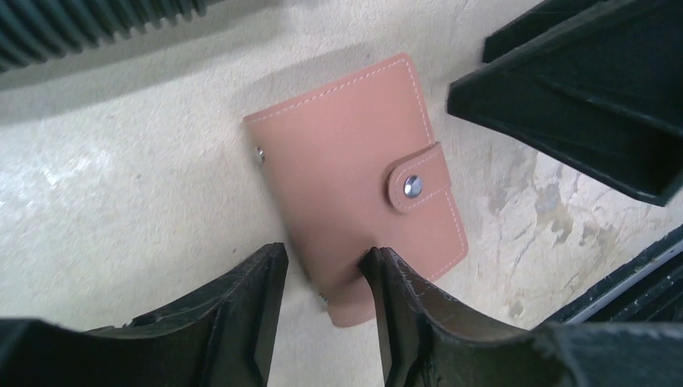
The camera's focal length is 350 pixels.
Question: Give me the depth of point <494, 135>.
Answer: 20.2 cm

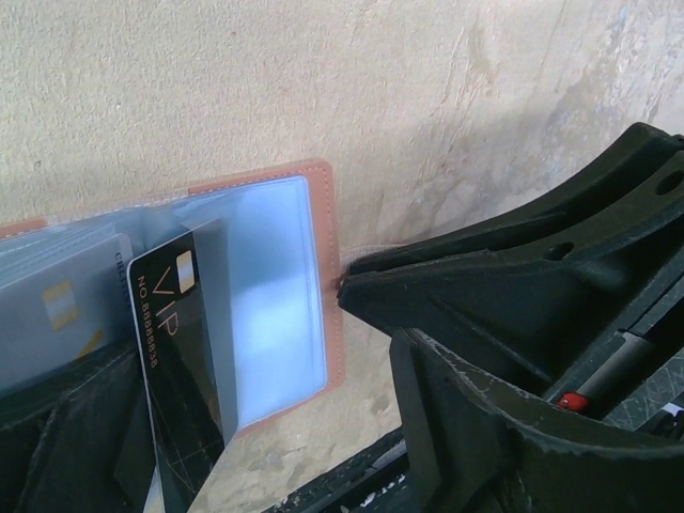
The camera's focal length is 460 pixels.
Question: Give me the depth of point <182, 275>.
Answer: 13.0 cm

